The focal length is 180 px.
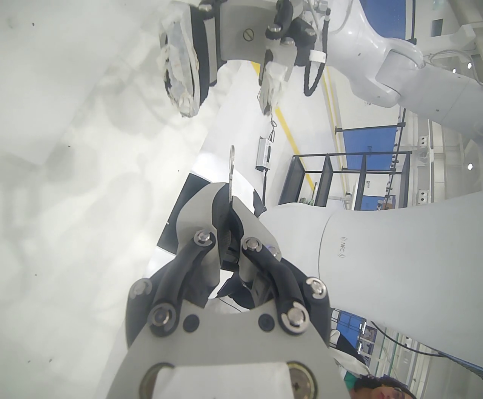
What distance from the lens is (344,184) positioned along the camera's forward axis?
14.158 ft

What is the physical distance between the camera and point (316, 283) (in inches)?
2.94

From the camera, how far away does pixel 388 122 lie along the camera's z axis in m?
3.471

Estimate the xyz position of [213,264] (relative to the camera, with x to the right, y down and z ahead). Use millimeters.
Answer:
(-10, 32, 89)

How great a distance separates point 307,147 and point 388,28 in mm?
1688

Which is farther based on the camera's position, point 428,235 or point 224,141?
point 224,141

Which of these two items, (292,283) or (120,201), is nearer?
(292,283)

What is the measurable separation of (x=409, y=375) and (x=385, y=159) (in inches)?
173.20

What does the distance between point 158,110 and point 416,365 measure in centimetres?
596.1

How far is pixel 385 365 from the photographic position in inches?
141.30

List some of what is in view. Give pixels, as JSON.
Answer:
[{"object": "key", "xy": [231, 171]}]

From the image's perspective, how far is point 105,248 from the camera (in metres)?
0.203

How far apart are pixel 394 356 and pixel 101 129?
611.4 cm

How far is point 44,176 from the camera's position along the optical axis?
0.499ft

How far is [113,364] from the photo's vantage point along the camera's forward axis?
22.0 cm

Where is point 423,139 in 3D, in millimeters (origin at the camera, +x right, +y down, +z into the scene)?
(4011, -1259, 3526)

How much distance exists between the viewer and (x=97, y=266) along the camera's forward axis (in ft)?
0.649

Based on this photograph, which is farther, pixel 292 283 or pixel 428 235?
pixel 428 235
